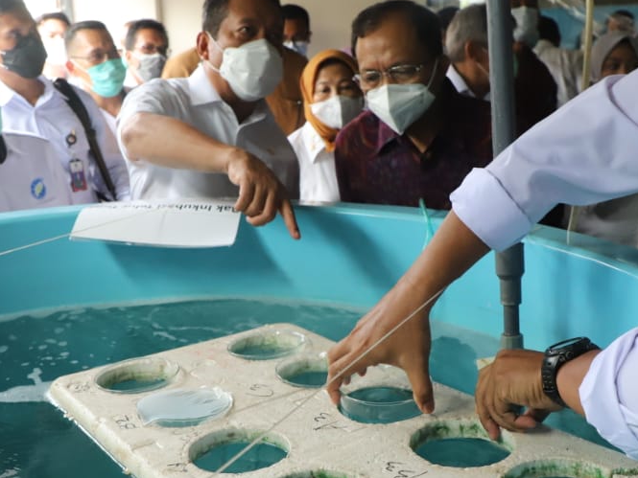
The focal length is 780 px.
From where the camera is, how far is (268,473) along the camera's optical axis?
0.73 m

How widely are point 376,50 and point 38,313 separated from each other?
0.92 meters

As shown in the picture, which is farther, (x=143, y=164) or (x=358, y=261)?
(x=143, y=164)

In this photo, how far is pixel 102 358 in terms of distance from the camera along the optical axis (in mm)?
1107

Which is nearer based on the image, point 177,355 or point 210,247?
point 177,355

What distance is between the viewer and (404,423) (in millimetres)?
831

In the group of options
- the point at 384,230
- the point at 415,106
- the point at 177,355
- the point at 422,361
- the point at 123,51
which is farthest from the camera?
the point at 123,51

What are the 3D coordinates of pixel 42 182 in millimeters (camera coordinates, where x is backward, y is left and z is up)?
(-2309, 819, 167)

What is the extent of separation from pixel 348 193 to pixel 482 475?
1.16 meters

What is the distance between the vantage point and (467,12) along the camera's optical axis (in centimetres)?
248

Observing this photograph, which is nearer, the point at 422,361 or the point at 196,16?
the point at 422,361

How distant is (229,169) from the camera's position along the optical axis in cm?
133

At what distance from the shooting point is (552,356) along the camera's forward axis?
72cm

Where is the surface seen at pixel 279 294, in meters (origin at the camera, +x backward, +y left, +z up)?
(-1.39, 0.07, -0.10)

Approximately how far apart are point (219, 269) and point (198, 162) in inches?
8.0

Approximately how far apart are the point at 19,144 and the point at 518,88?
4.77 ft

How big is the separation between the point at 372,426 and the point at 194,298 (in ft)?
2.08

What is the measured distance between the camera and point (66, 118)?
2739 millimetres

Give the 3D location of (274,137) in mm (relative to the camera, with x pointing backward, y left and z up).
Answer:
(-1963, 111, 253)

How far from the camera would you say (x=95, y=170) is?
2.75 meters

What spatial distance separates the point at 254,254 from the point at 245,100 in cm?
58

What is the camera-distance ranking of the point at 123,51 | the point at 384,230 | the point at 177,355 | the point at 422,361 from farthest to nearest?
1. the point at 123,51
2. the point at 384,230
3. the point at 177,355
4. the point at 422,361

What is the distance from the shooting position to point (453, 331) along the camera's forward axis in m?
1.20
